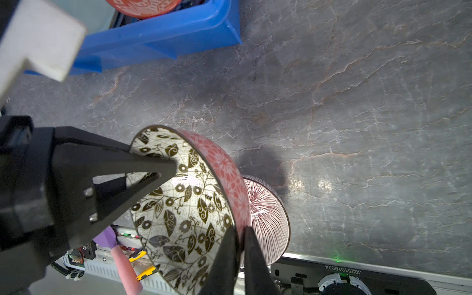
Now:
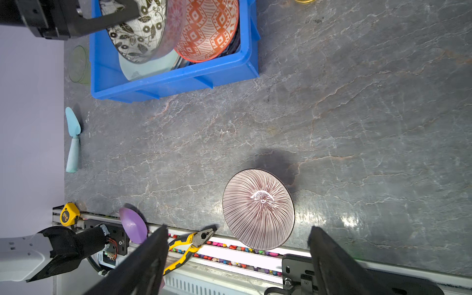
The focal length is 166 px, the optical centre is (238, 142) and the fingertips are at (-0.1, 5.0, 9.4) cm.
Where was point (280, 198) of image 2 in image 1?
[269, 203]
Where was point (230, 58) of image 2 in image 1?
[198, 12]
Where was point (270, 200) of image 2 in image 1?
[258, 204]
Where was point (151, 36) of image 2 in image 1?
out of view
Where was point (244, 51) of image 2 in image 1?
[218, 1]
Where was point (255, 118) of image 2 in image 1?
[238, 102]
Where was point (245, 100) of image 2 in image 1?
[224, 77]
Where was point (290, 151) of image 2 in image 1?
[283, 146]
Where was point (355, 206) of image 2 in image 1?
[355, 209]
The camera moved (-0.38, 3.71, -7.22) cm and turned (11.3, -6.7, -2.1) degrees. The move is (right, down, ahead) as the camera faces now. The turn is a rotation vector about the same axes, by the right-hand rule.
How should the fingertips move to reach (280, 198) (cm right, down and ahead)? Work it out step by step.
Match in image 1: (269, 203)
Lens distortion: small
With the camera's turn undone = (269, 203) rotated by (-11.3, 6.7, 2.1) degrees = (291, 248)
Parallax in y = 248 − 198 = 50 px
Pixels from centre = 248 − 142 = 106 px
Depth = (focal length × move down − pixels from centre × move ahead) ÷ parallax = (166 × 3.71 − 106 × (-7.22)) ÷ 50 = (615.86 − (-765.32)) ÷ 50 = 1381.18 ÷ 50 = 27.6 cm
Right of the camera ≈ 6.9 cm
Down from the camera ≈ 8.8 cm
Offset = (right, down, depth) − fingertips = (6.9, 8.8, 27.6) − (-0.1, 5.0, 9.4) = (7.0, 3.8, 18.2) cm
Would closing now pinch that exact spot? no
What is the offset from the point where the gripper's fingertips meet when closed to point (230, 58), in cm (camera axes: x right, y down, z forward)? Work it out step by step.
Match in image 1: (198, 12)
Lens distortion: small
With the camera's turn undone = (198, 12) rotated by (-11.3, 6.7, 2.1) degrees = (225, 59)
Parallax in x = 225 − 230 = -5 px, too small to triangulate
Depth by eye ≈ 22.5 cm
Right of the camera ≈ -1.1 cm
Down from the camera ≈ -10.6 cm
Offset = (right, down, depth) − fingertips = (-1.1, -10.6, 22.5) − (-0.1, 5.0, 9.4) = (-1.0, -15.6, 13.1) cm
Would closing now pinch that exact spot? no
